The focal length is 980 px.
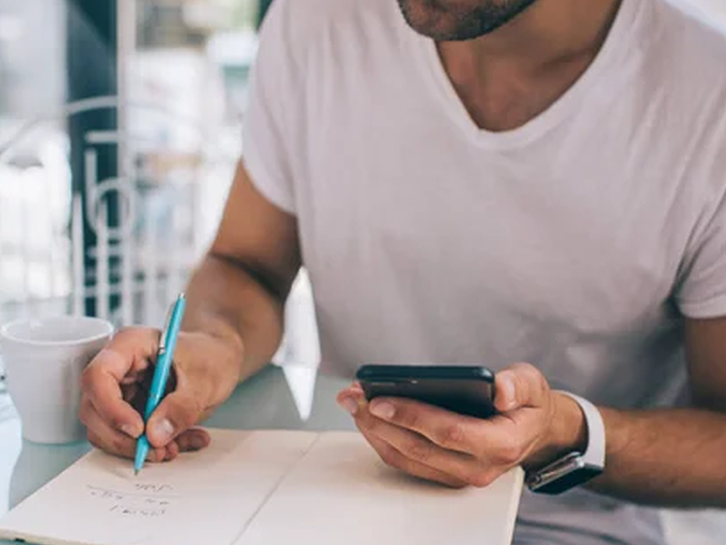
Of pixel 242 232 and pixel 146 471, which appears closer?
pixel 146 471

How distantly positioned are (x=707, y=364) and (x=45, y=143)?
2288mm

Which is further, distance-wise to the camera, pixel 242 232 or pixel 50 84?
pixel 50 84

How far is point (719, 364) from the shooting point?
1.11m

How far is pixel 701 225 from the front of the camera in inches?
43.8

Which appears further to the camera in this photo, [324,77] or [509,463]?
[324,77]

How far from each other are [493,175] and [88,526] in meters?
0.66

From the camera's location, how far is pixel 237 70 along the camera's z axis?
11.0 ft

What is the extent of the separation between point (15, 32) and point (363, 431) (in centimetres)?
237

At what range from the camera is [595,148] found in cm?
114

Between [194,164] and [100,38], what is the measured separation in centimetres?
49

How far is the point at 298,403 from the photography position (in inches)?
41.3

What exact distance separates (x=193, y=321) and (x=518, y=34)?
0.52 meters

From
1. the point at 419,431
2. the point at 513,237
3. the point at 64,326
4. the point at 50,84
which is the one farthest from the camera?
the point at 50,84

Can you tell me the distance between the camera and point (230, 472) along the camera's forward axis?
0.80m

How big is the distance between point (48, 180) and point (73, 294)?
75 centimetres

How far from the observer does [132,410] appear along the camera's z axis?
816 mm

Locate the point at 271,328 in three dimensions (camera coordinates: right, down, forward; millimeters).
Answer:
(-114, 70, 1225)

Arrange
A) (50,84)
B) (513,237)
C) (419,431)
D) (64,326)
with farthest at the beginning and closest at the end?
1. (50,84)
2. (513,237)
3. (64,326)
4. (419,431)

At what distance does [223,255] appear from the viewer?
1330mm

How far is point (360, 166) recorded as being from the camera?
1.26 meters

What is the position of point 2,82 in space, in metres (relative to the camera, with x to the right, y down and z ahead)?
(-1.01, -0.53, 2.78)

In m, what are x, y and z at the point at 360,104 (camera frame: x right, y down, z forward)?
(0.00, -0.22, 1.26)
